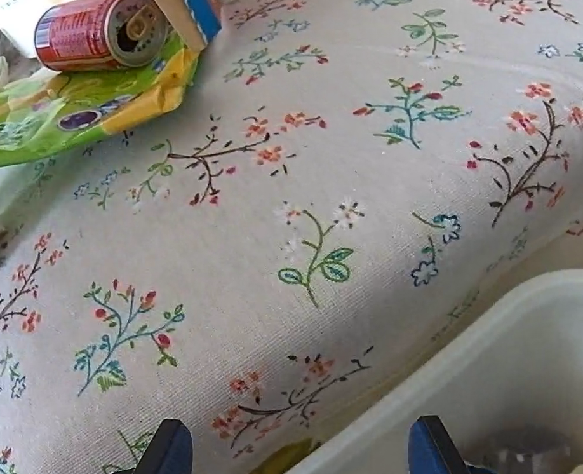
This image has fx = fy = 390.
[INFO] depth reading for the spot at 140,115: 18.4cm
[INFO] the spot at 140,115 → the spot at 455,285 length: 14.6cm
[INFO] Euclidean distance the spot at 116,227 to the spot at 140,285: 3.5cm
